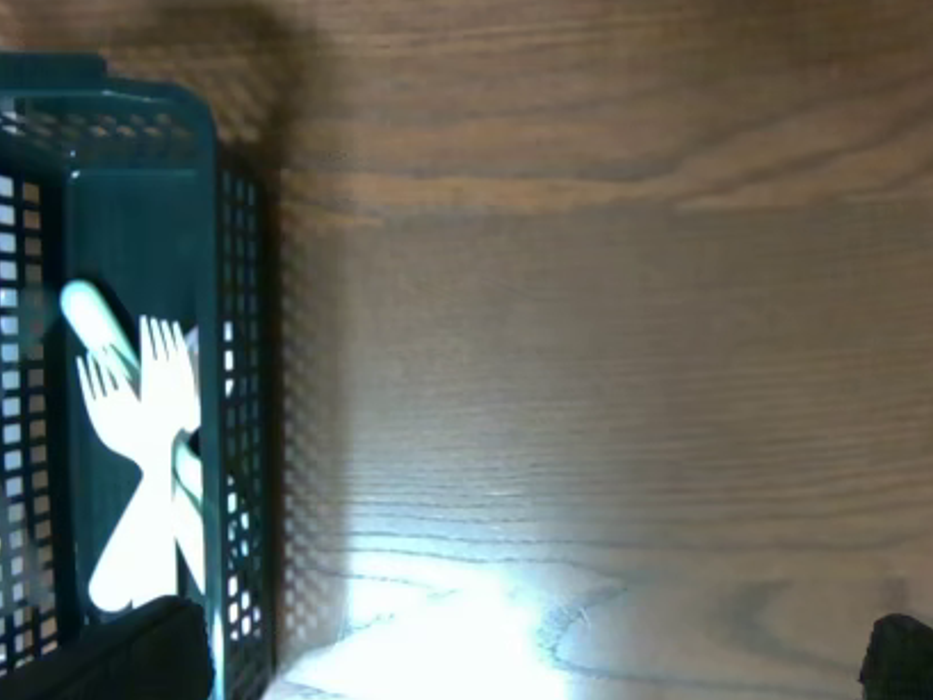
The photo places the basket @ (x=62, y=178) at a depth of 35.2 centimeters.
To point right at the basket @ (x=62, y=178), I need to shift 22.6 centimeters to the left and 1.9 centimeters up.
